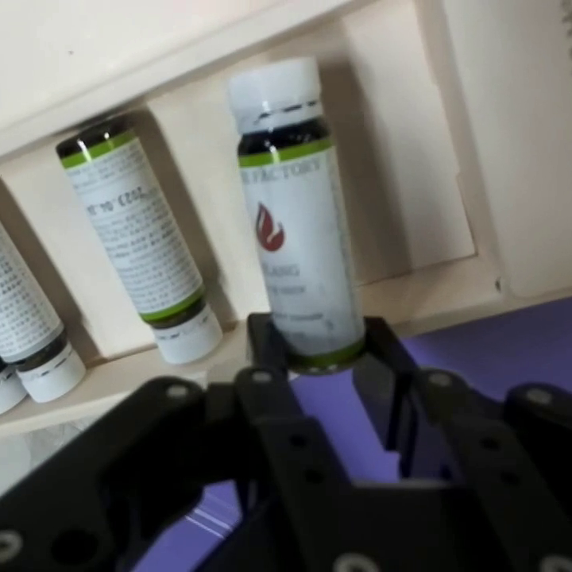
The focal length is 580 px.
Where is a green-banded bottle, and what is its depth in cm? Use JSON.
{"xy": [136, 227], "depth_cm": 17.0}
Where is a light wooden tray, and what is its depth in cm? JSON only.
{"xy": [545, 151], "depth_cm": 14.1}
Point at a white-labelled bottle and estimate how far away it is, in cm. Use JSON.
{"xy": [303, 237], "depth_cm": 14.4}
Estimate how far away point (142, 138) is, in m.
0.181
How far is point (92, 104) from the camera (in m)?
0.159
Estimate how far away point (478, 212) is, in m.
0.164
